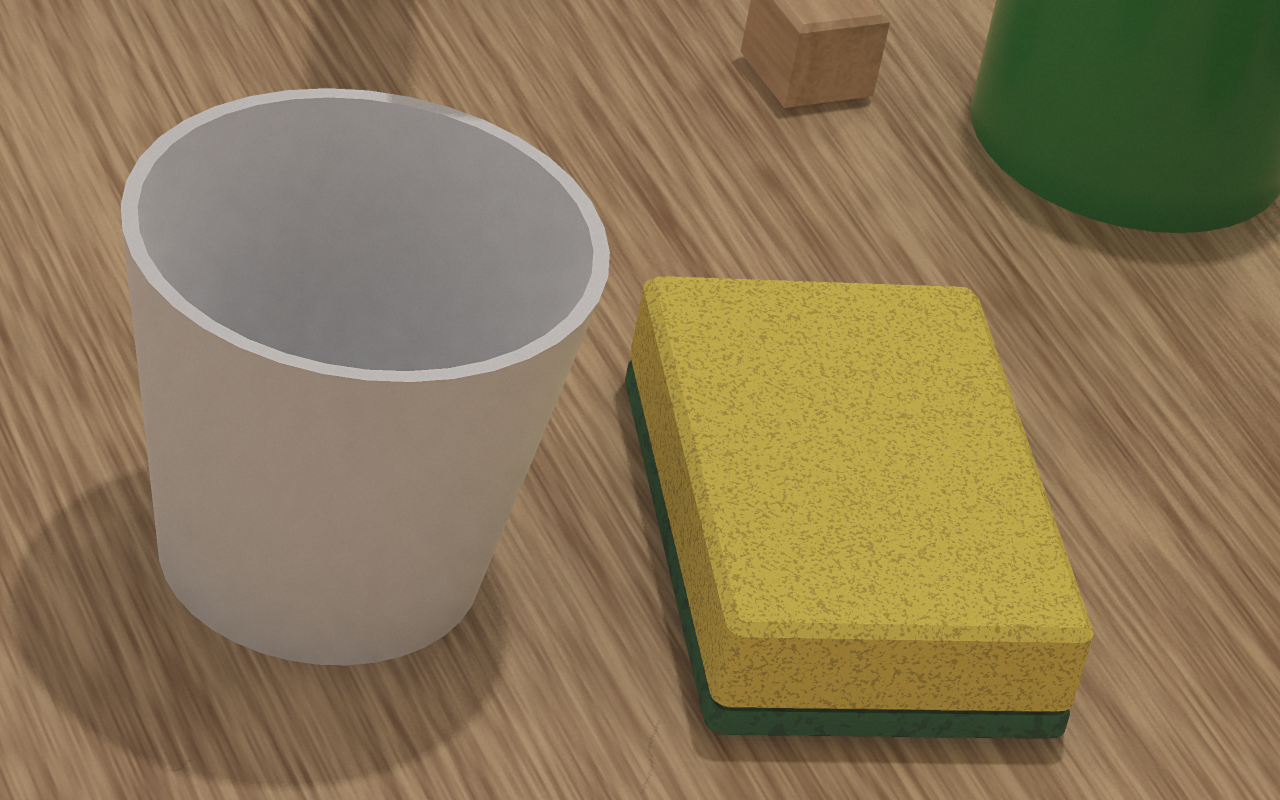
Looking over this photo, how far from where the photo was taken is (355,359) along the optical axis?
817 mm

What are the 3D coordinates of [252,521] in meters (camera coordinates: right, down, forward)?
(-0.070, 0.022, 0.757)

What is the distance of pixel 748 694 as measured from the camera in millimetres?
778

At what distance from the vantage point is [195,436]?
29.58 inches

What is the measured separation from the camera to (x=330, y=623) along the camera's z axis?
774 mm

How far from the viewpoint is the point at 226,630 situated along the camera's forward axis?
30.82 inches

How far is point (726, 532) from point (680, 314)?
67 mm

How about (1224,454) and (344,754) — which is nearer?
(344,754)

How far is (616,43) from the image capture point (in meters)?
0.964

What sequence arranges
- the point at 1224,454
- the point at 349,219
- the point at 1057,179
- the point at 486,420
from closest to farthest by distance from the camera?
1. the point at 486,420
2. the point at 349,219
3. the point at 1224,454
4. the point at 1057,179

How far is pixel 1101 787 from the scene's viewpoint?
0.790 metres

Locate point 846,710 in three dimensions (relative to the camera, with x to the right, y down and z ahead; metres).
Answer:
(0.039, 0.058, 0.786)

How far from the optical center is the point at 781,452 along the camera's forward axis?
0.810 m

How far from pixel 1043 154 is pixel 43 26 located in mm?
223

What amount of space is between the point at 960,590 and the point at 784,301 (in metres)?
0.089

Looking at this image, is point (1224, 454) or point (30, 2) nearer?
point (1224, 454)

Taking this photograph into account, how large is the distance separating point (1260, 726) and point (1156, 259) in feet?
0.497

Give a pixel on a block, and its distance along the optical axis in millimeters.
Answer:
(815,48), 944 millimeters
